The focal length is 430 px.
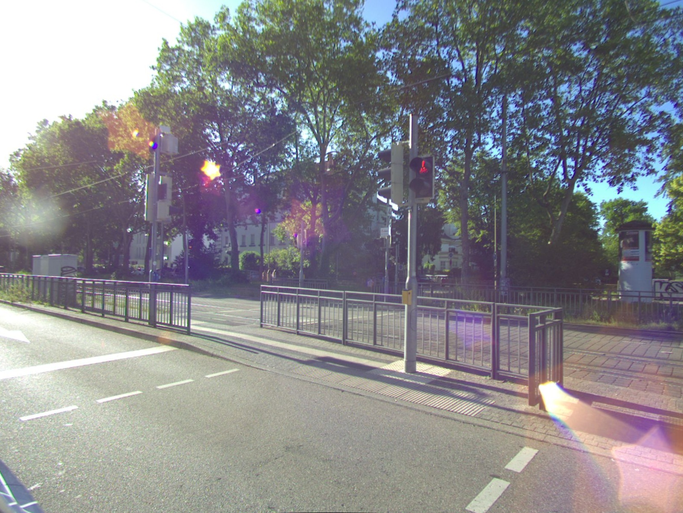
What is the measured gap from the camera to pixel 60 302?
13864mm

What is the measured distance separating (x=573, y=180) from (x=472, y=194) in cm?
534

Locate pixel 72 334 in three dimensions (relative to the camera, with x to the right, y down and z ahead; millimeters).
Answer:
(-5872, 1649, 9177)

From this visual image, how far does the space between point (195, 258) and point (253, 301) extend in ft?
81.2

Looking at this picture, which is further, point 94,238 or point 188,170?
point 94,238

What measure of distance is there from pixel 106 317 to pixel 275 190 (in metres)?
25.8

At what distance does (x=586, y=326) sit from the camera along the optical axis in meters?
11.2

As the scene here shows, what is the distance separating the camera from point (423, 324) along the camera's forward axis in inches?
435

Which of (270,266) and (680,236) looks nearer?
(680,236)

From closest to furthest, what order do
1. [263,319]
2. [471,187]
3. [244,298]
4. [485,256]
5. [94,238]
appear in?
[263,319] → [244,298] → [471,187] → [485,256] → [94,238]

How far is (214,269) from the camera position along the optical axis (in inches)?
1706

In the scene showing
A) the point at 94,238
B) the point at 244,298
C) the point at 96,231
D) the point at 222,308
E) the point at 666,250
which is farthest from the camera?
the point at 94,238

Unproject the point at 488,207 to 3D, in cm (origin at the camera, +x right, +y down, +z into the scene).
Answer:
(1660, -539, 4832)

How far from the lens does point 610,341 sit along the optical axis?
28.7ft

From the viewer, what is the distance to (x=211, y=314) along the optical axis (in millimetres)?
13043

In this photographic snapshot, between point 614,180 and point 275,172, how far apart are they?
29107 mm

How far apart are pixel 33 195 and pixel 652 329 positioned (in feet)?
173

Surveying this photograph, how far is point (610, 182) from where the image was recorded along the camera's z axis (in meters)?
23.8

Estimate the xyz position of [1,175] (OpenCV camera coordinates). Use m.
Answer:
(-55.12, -12.83, 67.80)

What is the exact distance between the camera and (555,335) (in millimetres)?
9576

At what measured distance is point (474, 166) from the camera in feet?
91.3

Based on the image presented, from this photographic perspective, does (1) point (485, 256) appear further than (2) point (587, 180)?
Yes

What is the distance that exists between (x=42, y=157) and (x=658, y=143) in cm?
5192
